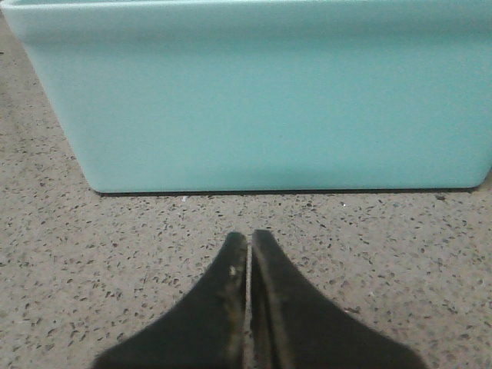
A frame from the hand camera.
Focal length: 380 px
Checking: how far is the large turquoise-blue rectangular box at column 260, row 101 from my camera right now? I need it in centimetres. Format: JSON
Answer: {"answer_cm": 17.7}
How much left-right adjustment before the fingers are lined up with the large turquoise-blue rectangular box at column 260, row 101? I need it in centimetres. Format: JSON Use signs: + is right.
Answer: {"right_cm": 0.8}
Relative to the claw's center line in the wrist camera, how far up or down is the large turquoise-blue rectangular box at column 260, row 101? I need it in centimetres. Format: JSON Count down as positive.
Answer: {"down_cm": -4.0}
